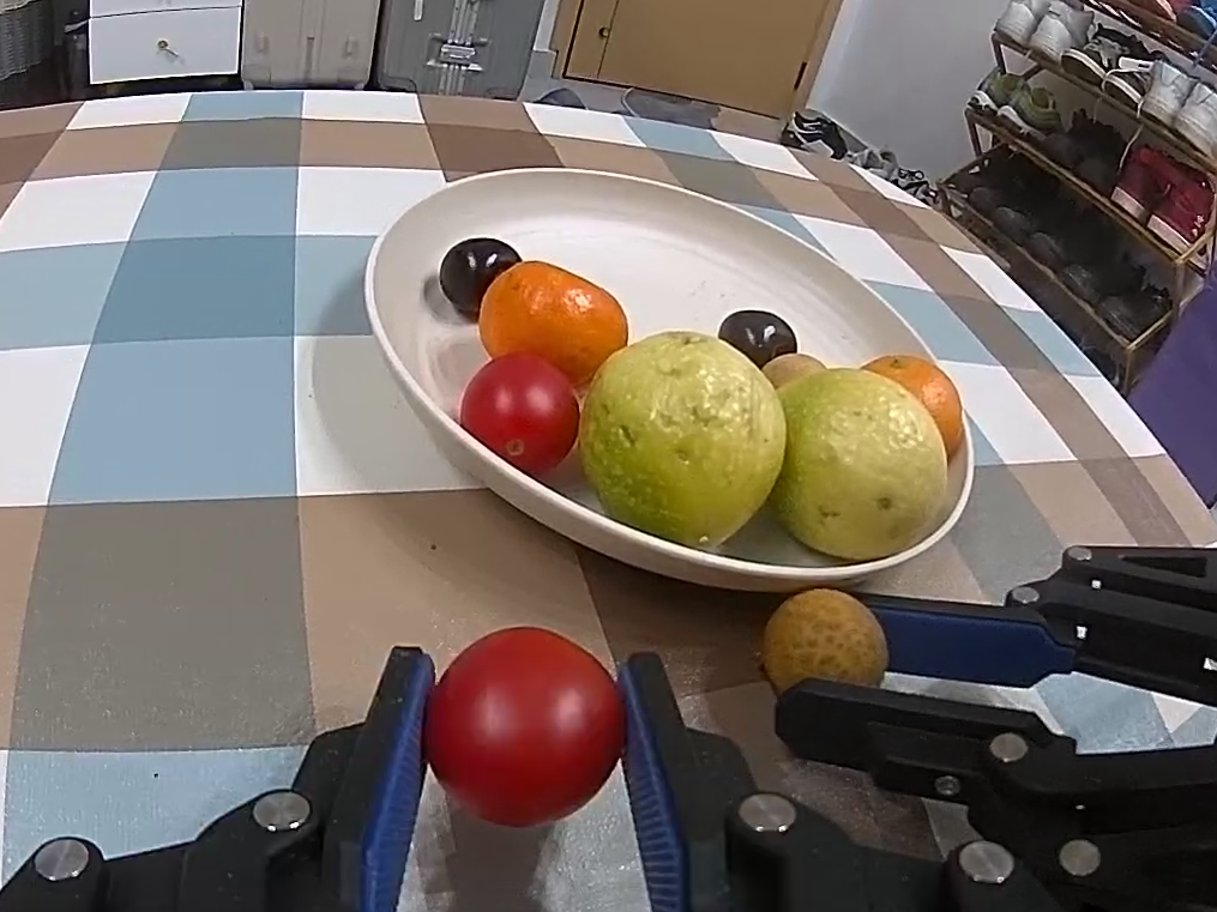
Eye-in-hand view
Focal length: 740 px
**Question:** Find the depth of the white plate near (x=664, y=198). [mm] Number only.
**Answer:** 282

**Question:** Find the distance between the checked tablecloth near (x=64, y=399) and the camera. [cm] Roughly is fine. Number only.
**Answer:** 18

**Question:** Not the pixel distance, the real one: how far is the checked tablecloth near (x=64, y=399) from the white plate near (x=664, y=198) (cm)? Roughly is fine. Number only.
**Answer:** 23

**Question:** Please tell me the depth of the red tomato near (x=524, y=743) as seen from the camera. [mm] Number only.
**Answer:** 102

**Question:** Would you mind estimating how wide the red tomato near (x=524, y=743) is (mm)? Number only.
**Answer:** 30

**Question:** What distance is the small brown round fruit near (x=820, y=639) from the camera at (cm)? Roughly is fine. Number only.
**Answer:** 14

